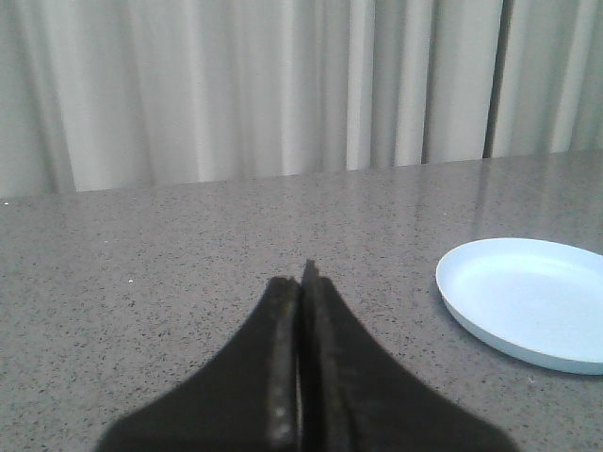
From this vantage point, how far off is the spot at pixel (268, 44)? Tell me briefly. Somewhere near 0.687 m.
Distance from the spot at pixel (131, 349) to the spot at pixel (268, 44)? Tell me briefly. About 0.483 m.
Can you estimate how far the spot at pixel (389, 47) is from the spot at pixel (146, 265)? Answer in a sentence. I'd say 0.494 m.
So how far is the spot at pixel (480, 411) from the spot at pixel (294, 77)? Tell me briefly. Around 0.526 m, point to point.
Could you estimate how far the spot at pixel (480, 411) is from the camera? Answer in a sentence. That's 0.305 m.
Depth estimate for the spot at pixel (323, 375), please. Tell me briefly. Roughly 0.079 m.
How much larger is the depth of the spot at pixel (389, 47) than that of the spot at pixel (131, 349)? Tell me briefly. Roughly 0.360 m.
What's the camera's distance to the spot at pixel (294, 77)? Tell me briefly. Around 0.697 m.
